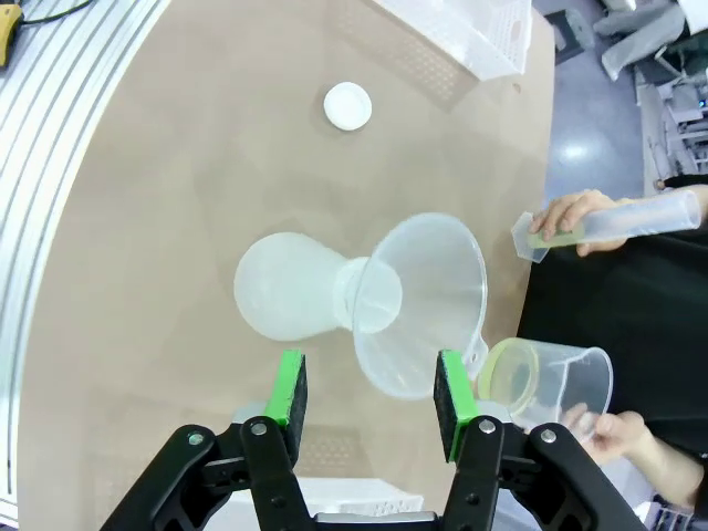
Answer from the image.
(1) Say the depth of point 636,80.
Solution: around 111.1 in
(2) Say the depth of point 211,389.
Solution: around 13.8 in
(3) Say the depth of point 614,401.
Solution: around 16.6 in
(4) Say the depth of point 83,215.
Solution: around 11.5 in
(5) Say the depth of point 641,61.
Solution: around 98.7 in
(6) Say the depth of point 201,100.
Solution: around 13.5 in
